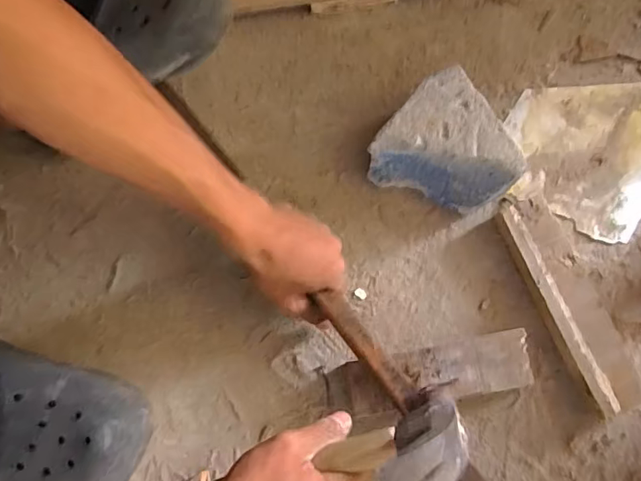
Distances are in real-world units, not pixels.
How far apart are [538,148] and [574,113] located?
0.201 ft

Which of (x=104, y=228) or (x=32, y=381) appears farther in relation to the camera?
(x=104, y=228)

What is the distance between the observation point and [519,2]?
583 mm

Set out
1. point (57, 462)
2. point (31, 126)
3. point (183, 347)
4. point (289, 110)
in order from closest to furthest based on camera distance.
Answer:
1. point (31, 126)
2. point (57, 462)
3. point (183, 347)
4. point (289, 110)

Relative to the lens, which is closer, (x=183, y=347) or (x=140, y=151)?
(x=140, y=151)

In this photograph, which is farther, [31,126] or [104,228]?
[104,228]

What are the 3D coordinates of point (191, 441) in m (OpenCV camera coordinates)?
(-0.125, 0.195, 0.493)

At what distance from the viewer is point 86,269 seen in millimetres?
541

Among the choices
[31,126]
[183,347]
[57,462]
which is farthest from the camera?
[183,347]

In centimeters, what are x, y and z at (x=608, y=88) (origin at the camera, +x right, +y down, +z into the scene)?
(32.7, -17.2, 54.3)

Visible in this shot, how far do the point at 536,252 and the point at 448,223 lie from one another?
0.303ft

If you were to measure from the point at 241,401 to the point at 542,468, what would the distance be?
0.295 meters

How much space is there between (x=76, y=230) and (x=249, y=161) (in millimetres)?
200

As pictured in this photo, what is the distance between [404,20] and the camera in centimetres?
58.9

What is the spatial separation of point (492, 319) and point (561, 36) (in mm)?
350

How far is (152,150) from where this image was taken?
33.9 centimetres

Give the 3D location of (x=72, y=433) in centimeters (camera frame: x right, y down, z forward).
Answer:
(-21.2, 16.5, 44.0)

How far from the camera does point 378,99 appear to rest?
56.6cm

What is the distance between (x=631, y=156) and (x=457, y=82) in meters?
0.215

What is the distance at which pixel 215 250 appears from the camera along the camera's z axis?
54.0 cm

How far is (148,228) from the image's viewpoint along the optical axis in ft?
1.794

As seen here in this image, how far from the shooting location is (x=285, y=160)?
0.554 m

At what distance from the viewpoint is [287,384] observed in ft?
1.633
